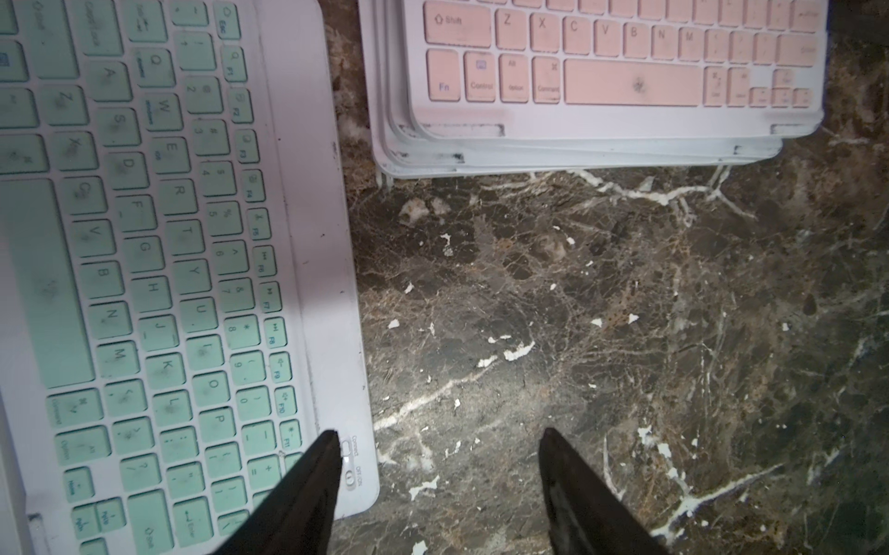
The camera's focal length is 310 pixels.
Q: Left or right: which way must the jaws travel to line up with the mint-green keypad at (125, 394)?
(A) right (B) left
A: (B)
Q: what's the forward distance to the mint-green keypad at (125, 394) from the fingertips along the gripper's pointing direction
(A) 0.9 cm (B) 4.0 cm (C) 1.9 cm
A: (B)
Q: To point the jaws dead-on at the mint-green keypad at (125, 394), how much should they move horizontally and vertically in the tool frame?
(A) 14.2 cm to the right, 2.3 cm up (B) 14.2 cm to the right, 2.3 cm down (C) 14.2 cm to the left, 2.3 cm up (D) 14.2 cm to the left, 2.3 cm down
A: (D)
